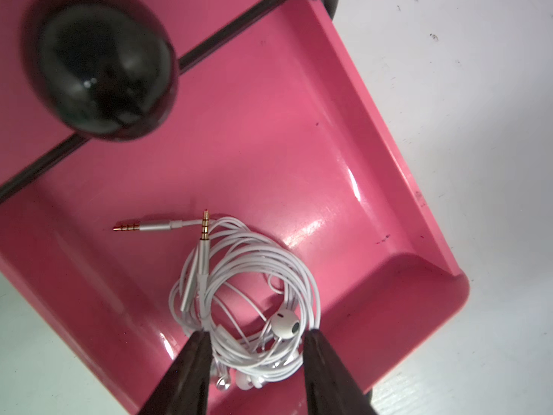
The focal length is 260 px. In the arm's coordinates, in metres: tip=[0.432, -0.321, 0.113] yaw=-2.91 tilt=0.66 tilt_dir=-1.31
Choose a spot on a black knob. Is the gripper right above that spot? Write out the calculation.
Black knob: at (102, 64)
Spot straight below the gripper: (260, 310)
Error right in the picture ≈ -0.035 m
Error up in the picture ≈ 0.072 m
Picture right, in the arm's axes = (cos(yaw), sin(yaw)) = (cos(-2.91), sin(-2.91)) = (-0.973, -0.230)
Picture up, in the arm's axes = (-sin(yaw), cos(yaw)) = (0.230, -0.973)
Move = error right × picture right + error up × picture up = -0.035 × (-0.973, -0.230) + 0.072 × (0.230, -0.973) = (0.051, -0.062) m
Target = tip + move = (0.432, -0.321) + (0.051, -0.062) = (0.483, -0.383) m
Length of the move = √(0.051² + (-0.062)²) = 0.080 m
Lined up (within 0.02 m)? 0.080 ≥ 0.02, so no
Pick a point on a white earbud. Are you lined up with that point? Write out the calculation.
White earbud: at (284, 321)
Spot straight below the gripper: (260, 310)
Error right in the picture ≈ 0.014 m
Error up in the picture ≈ -0.005 m
Picture right, in the arm's axes = (cos(yaw), sin(yaw)) = (cos(-2.91), sin(-2.91)) = (-0.973, -0.230)
Picture up, in the arm's axes = (-sin(yaw), cos(yaw)) = (0.230, -0.973)
Move = error right × picture right + error up × picture up = 0.014 × (-0.973, -0.230) + (-0.005) × (0.230, -0.973) = (-0.015, 0.002) m
Target = tip + move = (0.432, -0.321) + (-0.015, 0.002) = (0.417, -0.319) m
Length of the move = √((-0.015)² + 0.002²) = 0.015 m
Lined up (within 0.02 m)? 0.015 < 0.02, so yes
